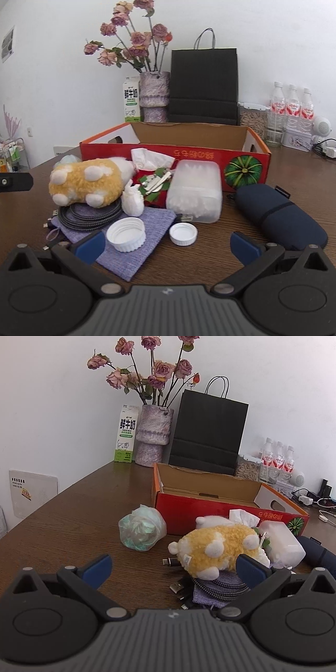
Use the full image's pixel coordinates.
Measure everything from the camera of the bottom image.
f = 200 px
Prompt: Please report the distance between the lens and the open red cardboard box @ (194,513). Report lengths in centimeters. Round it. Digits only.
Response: 31

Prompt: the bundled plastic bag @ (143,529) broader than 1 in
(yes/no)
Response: Yes.

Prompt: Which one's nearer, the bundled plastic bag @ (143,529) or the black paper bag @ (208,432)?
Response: bundled plastic bag

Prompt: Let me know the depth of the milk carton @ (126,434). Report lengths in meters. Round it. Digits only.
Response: 0.71

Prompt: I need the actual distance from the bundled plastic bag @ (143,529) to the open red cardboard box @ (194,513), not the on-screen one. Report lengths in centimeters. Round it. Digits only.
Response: 9

